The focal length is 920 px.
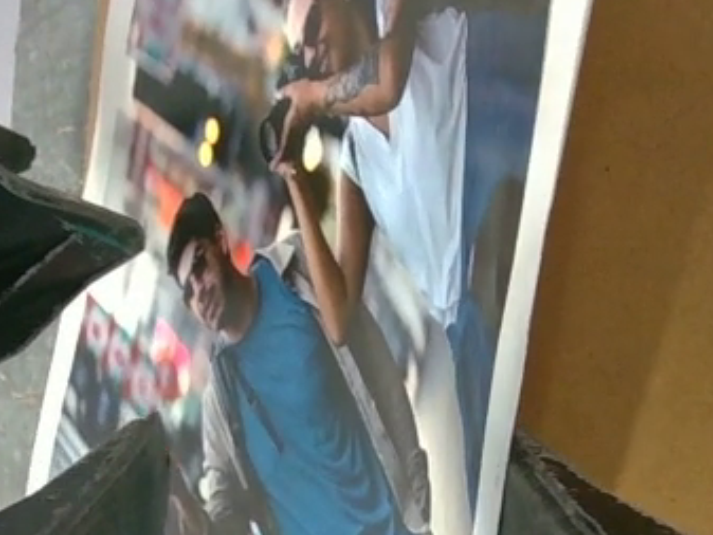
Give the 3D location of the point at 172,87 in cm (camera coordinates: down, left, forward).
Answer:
(-6.3, 6.5, 32.7)

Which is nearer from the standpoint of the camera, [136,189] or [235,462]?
[235,462]

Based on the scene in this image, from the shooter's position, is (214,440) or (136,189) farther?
(136,189)

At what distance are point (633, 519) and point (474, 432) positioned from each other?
4.43 inches

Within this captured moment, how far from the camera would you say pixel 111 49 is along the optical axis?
35.9cm

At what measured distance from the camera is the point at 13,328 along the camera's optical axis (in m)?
0.303

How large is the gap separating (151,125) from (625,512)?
0.898 ft

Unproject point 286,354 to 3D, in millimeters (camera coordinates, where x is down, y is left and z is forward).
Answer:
(27, 21, 274)

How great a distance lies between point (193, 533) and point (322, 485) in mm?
86

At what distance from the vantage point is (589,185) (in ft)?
0.653

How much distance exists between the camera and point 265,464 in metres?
0.286

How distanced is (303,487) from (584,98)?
14.0 cm

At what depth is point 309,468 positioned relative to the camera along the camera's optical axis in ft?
0.878

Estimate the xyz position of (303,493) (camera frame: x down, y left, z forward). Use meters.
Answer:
(0.068, 0.016, 0.271)

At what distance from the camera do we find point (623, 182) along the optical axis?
0.193 m

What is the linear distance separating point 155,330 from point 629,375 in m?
0.202

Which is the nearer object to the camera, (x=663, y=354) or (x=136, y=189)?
(x=663, y=354)

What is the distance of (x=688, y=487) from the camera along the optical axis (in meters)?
0.182

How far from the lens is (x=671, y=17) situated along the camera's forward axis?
18.3 centimetres

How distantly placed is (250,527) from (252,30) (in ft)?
0.522

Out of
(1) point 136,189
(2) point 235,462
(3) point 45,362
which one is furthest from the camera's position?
(3) point 45,362

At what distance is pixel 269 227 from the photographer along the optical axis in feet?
0.927

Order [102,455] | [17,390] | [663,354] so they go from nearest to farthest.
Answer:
1. [102,455]
2. [663,354]
3. [17,390]
